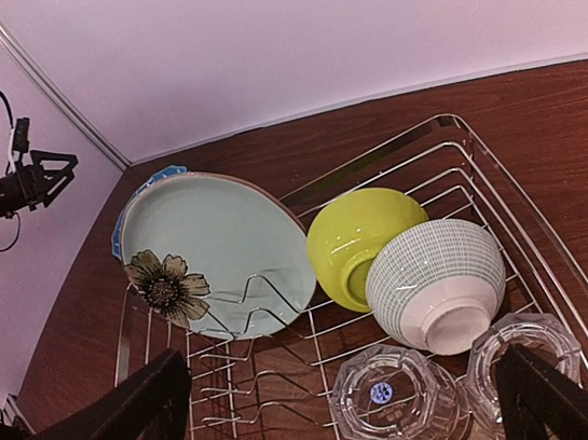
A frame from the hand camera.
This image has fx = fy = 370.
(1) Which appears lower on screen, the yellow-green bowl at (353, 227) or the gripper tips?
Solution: the gripper tips
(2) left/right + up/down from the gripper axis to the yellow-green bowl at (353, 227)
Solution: 9 millimetres right; 59 millimetres down
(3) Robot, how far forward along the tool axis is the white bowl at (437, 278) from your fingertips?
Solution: 118 millimetres
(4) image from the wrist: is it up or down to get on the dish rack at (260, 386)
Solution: down
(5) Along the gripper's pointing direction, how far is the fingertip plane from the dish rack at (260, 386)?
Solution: 160 millimetres
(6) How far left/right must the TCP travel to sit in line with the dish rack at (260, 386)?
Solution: 85 millimetres left
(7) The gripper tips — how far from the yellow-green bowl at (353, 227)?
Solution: 189 millimetres
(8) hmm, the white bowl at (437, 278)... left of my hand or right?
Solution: right
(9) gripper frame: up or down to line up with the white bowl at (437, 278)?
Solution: down
